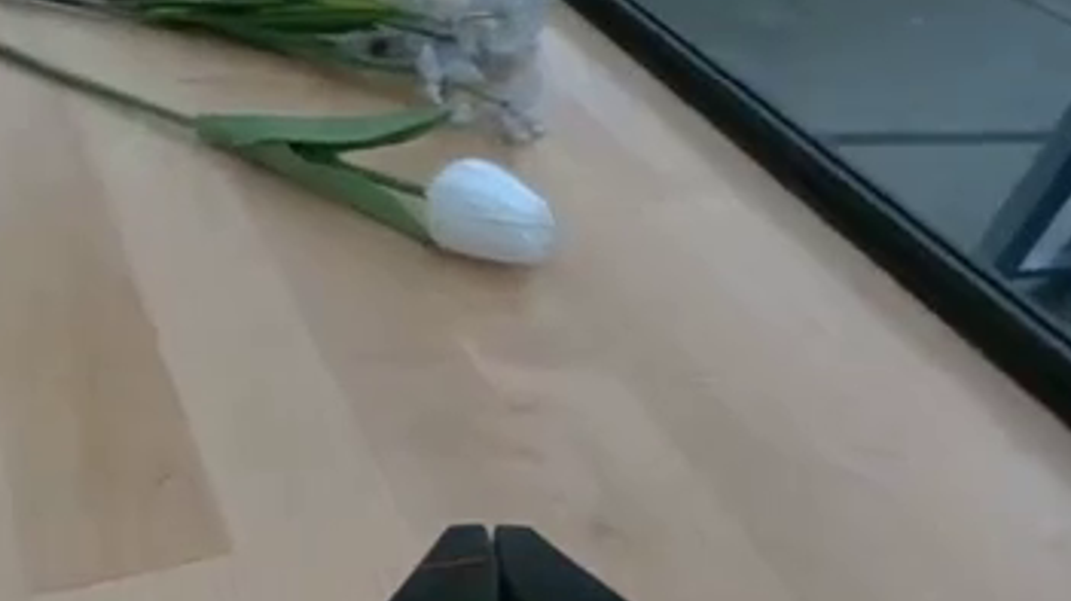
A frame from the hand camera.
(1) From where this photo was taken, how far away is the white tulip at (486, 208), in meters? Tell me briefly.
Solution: The white tulip at (486, 208) lies at roughly 0.338 m from the camera.
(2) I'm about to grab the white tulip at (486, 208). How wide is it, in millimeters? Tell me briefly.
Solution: To grasp the white tulip at (486, 208), the gripper must open about 45 mm.
